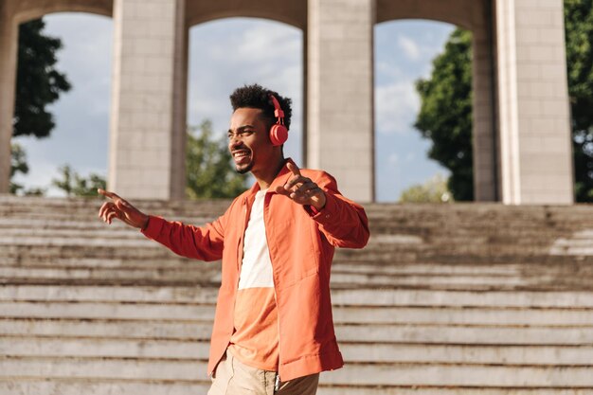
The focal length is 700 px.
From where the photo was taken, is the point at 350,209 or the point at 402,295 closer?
the point at 350,209

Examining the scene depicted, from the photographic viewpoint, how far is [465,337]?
646 centimetres

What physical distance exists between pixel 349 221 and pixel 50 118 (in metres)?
26.9

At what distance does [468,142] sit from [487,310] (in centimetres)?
2385

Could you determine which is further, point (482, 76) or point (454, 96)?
point (454, 96)

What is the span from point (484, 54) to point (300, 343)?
1876cm

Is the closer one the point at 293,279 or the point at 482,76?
the point at 293,279

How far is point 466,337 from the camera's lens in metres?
6.46

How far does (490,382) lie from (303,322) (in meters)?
4.02

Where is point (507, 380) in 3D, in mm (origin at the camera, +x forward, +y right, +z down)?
(6105, 1844, 1600)

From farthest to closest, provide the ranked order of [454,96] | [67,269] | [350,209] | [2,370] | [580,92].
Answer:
[454,96] → [580,92] → [67,269] → [2,370] → [350,209]

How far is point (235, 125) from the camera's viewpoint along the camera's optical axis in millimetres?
2775

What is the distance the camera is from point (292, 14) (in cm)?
2062

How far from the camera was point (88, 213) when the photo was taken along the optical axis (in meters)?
10.4

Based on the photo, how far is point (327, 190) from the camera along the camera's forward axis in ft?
8.38

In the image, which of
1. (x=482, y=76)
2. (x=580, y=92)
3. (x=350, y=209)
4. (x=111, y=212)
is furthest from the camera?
(x=580, y=92)

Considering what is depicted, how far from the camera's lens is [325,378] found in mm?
6039

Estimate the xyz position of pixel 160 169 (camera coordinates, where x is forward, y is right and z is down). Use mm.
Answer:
(15391, -2998, -627)

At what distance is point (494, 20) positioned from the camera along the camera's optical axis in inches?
774

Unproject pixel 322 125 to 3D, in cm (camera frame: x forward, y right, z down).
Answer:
(1575, 59, -162)

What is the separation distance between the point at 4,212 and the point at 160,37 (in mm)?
6795

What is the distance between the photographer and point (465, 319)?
670cm

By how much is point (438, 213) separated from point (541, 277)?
10.2ft
